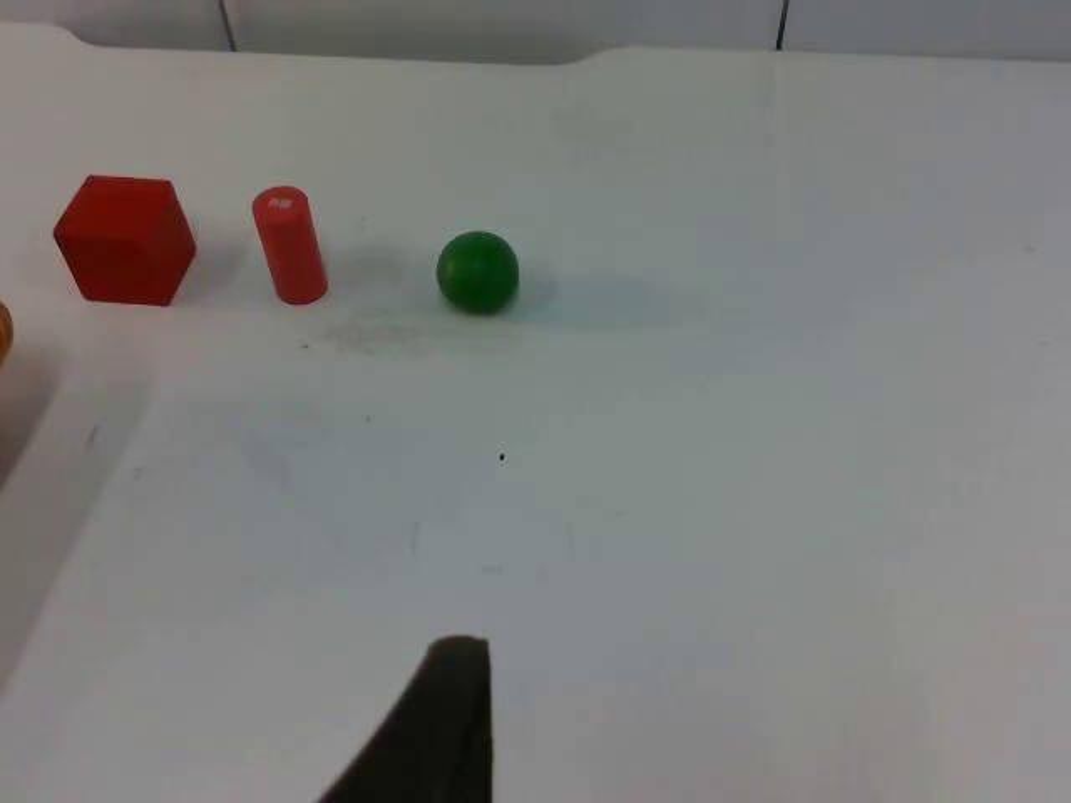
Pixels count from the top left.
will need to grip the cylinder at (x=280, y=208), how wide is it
27 mm
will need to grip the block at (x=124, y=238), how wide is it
74 mm
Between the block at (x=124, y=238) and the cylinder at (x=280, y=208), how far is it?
82 mm
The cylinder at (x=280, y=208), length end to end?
64 mm
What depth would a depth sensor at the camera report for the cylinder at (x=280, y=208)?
525 mm
